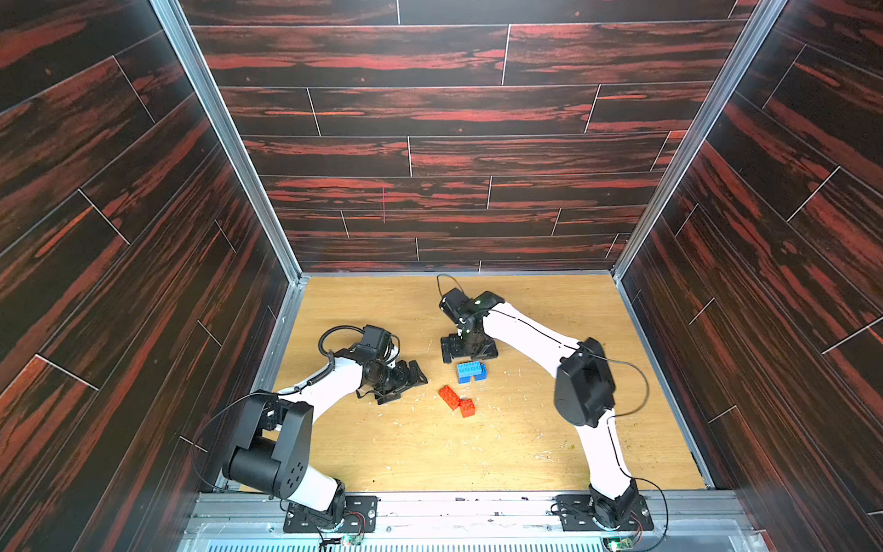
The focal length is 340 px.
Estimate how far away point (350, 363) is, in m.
0.640
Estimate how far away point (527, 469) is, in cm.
82.1
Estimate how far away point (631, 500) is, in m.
0.665
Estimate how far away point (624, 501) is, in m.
0.641
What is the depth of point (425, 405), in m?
0.919
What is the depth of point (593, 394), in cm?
56.0
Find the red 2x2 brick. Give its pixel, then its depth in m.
(468, 408), 0.874 m
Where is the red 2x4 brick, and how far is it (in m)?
(451, 399), 0.910 m
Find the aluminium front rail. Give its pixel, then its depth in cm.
(518, 523), 74.5 cm
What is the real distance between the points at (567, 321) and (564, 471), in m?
0.464
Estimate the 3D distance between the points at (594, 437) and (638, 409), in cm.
9.7
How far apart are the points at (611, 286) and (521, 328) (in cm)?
74.5
